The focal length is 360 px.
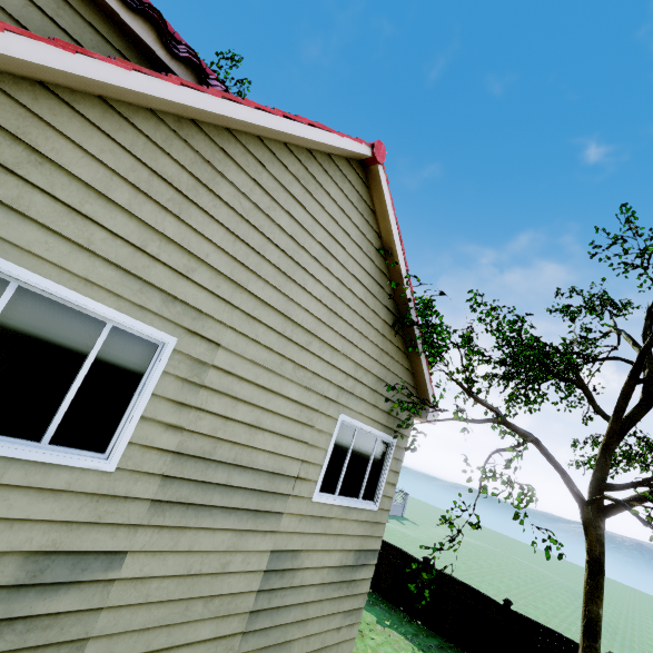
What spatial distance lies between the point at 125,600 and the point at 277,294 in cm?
366

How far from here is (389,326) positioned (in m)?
6.80

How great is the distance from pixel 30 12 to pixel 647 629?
43.8 m

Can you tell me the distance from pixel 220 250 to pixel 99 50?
217cm

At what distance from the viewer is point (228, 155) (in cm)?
418

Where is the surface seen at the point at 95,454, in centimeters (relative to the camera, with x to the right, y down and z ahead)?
(-215, 119, 335)

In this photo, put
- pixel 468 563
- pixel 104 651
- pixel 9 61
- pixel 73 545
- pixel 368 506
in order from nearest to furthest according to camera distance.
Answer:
pixel 9 61
pixel 73 545
pixel 104 651
pixel 368 506
pixel 468 563

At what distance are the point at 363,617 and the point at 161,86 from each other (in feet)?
47.9

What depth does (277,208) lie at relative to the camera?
472 centimetres

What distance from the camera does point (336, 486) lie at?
5.95 m

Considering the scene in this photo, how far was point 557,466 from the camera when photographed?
316 inches

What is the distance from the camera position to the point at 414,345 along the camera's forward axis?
7134 mm

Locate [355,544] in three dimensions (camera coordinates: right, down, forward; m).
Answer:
(0.53, 3.93, 6.32)

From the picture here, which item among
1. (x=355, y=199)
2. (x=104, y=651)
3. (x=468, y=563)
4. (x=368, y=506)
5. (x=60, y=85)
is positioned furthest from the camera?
(x=468, y=563)

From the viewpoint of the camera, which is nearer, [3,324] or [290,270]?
[3,324]

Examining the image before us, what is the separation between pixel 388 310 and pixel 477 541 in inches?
1792

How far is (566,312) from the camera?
14.7 metres

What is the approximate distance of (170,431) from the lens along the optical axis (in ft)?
12.6

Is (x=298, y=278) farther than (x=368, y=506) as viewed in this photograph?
No

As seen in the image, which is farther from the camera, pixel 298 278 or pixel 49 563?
pixel 298 278

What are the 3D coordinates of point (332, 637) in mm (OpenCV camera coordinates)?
(105, 5315, 5966)

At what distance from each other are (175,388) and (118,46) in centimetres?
355

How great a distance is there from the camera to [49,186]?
301 centimetres
